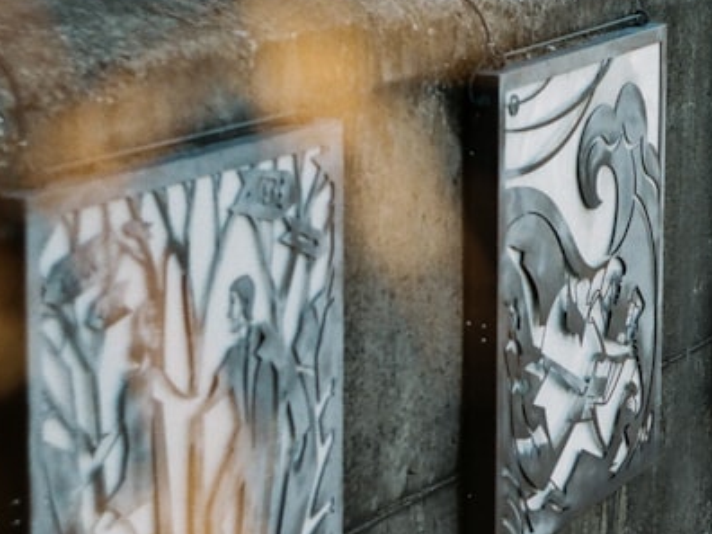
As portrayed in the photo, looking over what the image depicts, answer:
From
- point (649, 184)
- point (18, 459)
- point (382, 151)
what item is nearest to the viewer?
point (18, 459)

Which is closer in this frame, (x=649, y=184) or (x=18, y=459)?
(x=18, y=459)

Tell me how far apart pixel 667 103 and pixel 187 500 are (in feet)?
6.51

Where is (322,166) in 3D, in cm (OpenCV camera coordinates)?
(-6, -17, 344)

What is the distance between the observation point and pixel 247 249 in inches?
129

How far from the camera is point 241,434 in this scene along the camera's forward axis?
3356 millimetres

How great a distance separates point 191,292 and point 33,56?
449mm

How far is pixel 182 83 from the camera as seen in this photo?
10.4 ft

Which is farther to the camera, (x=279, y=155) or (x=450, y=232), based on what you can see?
(x=450, y=232)

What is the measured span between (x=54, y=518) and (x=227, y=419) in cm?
43

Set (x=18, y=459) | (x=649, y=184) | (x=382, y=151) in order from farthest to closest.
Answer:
1. (x=649, y=184)
2. (x=382, y=151)
3. (x=18, y=459)

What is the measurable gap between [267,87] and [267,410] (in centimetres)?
53

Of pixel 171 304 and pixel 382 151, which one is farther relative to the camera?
pixel 382 151

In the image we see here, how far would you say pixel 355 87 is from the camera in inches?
143

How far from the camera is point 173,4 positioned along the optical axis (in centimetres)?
338

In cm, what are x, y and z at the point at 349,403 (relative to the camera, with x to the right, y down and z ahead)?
(-1, 25, 376)

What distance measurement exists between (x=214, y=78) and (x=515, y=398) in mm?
1196

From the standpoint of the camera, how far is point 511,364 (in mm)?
4127

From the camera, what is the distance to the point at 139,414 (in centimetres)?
311

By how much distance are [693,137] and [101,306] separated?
7.65ft

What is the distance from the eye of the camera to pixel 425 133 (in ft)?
12.7

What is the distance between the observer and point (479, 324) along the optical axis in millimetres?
4071

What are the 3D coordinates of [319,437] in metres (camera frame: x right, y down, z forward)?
(-0.06, 0.30, 3.55)
